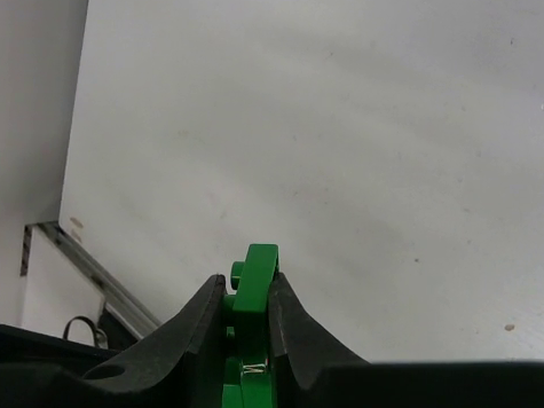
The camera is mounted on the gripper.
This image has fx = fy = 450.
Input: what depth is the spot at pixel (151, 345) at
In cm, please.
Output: Approximately 8.5 cm.
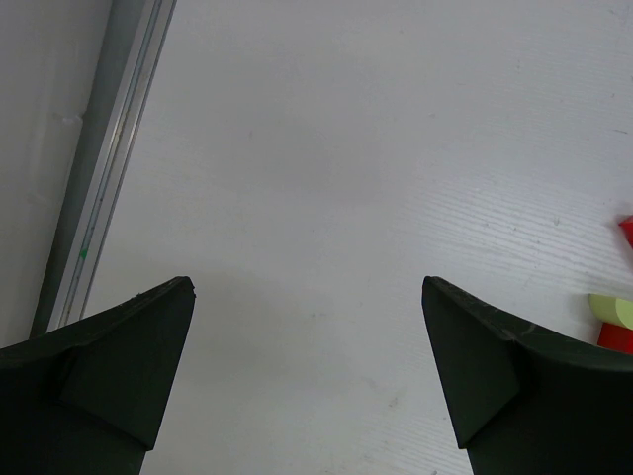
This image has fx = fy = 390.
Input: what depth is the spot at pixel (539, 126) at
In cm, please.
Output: Approximately 31.4 cm.
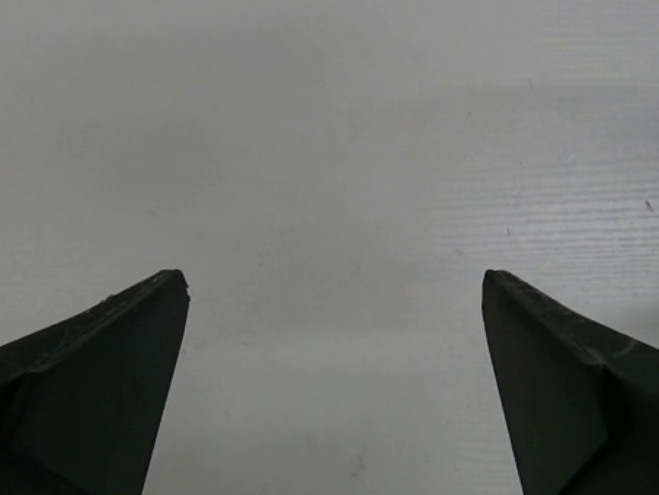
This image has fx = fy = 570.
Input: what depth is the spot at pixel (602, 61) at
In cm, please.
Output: Approximately 26.9 cm.
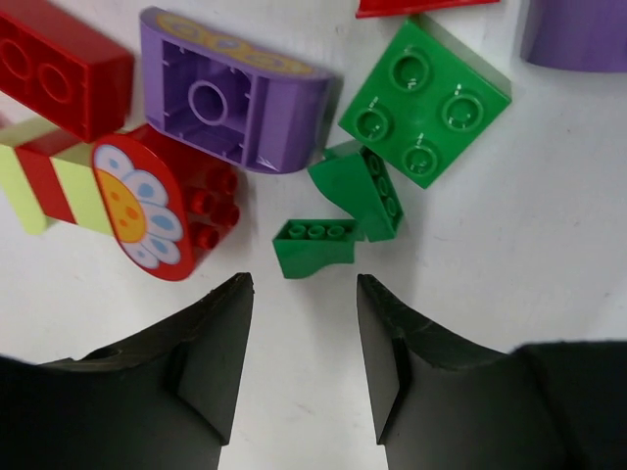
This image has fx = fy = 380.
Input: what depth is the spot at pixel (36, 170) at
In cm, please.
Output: Approximately 14.7 cm.
